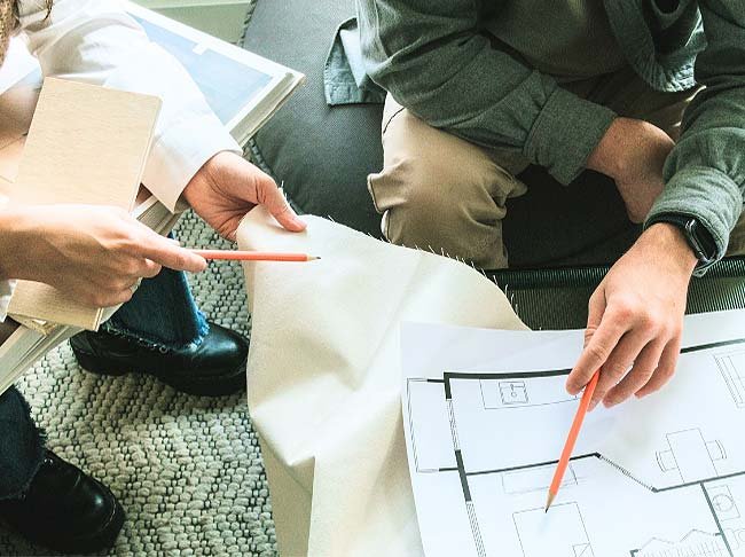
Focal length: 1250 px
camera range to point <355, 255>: 115.9 cm
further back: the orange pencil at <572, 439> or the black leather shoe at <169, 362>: the black leather shoe
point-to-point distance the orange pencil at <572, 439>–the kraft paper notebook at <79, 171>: 50.2 cm
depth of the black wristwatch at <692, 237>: 113.8 cm
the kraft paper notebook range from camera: 113.8 cm
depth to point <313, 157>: 154.9 cm
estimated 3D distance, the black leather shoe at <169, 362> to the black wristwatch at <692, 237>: 77.6 cm
